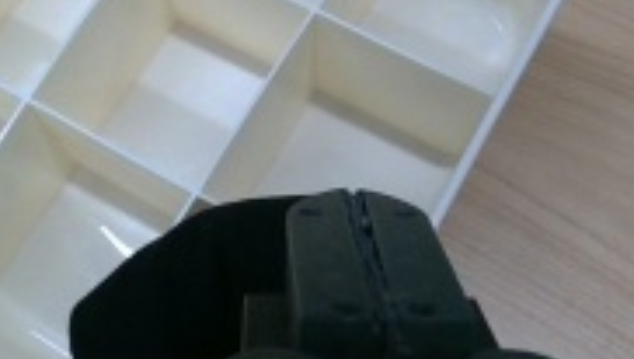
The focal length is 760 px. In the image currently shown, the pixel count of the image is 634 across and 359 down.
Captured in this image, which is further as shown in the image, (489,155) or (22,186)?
(489,155)

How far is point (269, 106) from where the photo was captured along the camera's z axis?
0.744 ft

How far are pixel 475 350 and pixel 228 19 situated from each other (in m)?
0.187

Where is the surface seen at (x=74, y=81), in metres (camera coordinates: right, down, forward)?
(-0.074, -0.030, 0.228)

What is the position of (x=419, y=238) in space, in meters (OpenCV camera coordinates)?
(0.013, 0.008, 0.101)

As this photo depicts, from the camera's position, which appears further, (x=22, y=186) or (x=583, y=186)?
(x=583, y=186)

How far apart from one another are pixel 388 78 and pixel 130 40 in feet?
0.280

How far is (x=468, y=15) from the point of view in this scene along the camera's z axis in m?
0.271

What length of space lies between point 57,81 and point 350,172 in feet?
0.317

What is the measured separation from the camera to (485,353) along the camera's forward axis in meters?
0.077

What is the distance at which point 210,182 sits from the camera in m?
0.212

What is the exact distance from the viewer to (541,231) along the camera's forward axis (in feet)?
0.810

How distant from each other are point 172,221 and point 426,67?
0.094 meters

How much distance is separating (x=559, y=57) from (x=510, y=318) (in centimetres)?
9.5

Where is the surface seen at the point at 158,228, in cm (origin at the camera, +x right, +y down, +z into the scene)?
(-5.2, 1.6, 24.4)

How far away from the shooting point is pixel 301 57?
0.230 m

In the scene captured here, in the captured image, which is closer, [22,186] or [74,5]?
[22,186]

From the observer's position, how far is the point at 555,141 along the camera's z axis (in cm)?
25.8

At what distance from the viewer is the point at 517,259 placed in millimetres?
244

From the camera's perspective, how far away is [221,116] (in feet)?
0.848

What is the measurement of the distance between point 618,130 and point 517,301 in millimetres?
69
